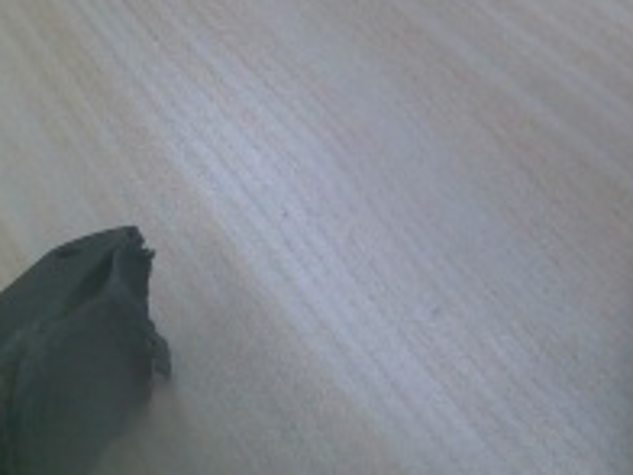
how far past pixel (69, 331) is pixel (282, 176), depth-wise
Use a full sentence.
Behind pixel (69, 331), at a greater camera distance, sits pixel (282, 176), by 1.8 in.
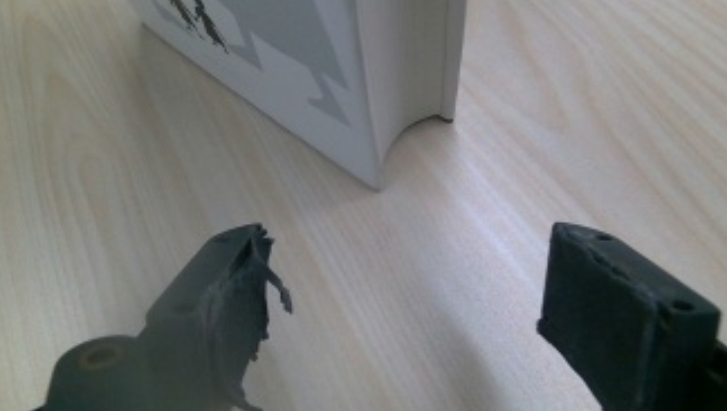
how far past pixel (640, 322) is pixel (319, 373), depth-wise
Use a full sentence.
Behind pixel (640, 322), at a greater camera distance, sits pixel (319, 373), by 3.4 in.
